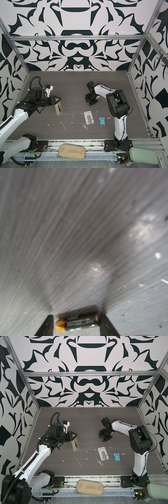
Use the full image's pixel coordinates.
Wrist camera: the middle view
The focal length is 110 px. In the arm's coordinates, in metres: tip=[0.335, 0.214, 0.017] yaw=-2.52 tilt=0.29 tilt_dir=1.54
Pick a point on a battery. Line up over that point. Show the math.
Battery: at (76, 322)
Where the gripper would land: (75, 320)
Offset right in the image ≈ 0.001 m
Offset up in the image ≈ -0.001 m
Image right, in the arm's axes = (cos(yaw), sin(yaw)) = (cos(-2.52), sin(-2.52)) = (-0.813, -0.582)
Image up, in the arm's axes = (-sin(yaw), cos(yaw)) = (0.582, -0.813)
Move = offset right × image right + offset up × image up = 0.001 × (-0.813, -0.582) + (-0.001) × (0.582, -0.813) = (-0.001, 0.000) m
Target = tip + move = (0.335, 0.214) + (-0.001, 0.000) = (0.334, 0.214) m
Distance to move = √((-0.001)² + 0.000²) = 0.001 m
Already lined up (within 0.02 m)? 0.001 < 0.02, so yes
